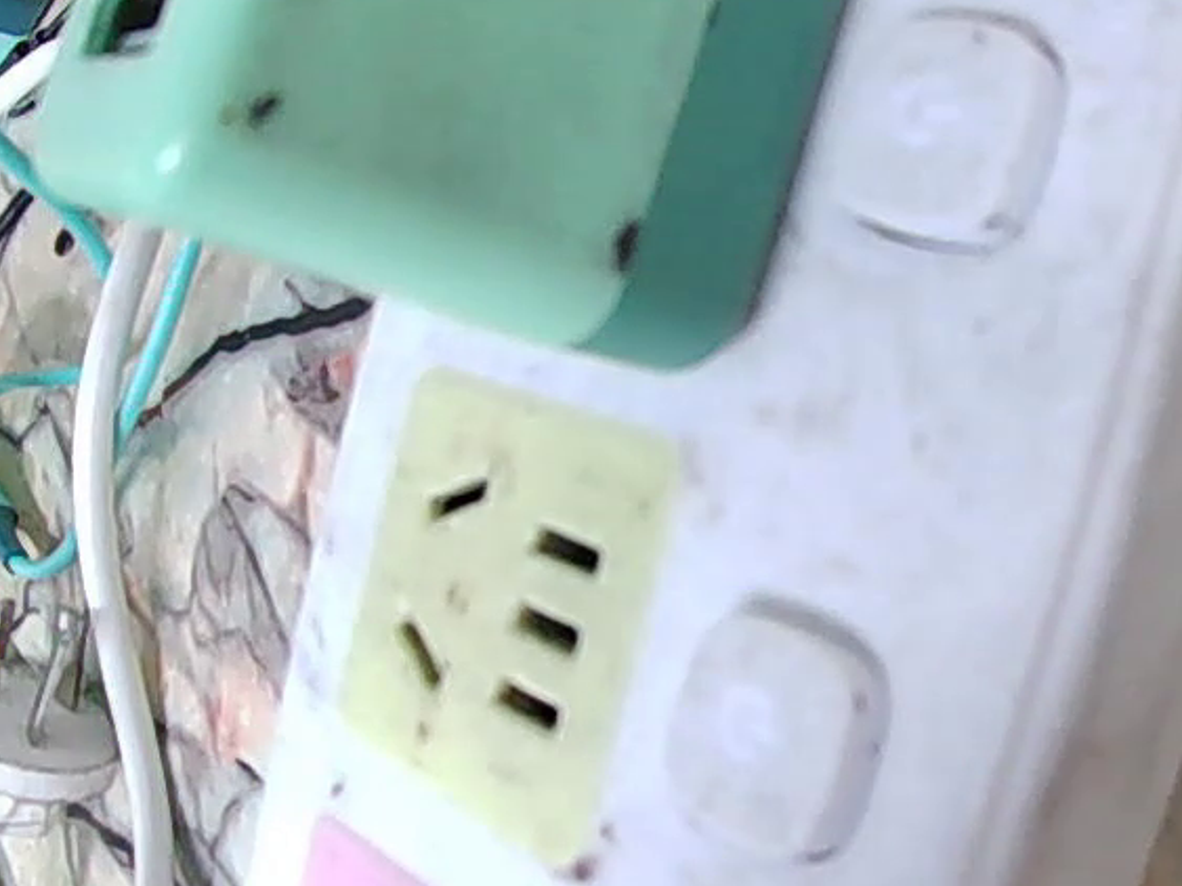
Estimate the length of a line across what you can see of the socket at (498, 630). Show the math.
Actual size ~ 3.3 cm
Edges: (457, 800), (553, 404)
Apparent size = sqrt((553 - 457)**2 + (800 - 404)**2) = 407 px
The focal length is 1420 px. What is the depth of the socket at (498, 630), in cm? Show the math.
Depth = focal length * actual size / apparent size = 1420 * 3.3 / 407 = 11.5 cm
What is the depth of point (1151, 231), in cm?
8.1
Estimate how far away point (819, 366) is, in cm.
9.4
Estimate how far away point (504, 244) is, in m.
0.079
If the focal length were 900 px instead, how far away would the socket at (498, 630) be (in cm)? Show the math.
Depth = focal length * actual size / apparent size = 900 * 3.3 / 407 = 7.3 cm
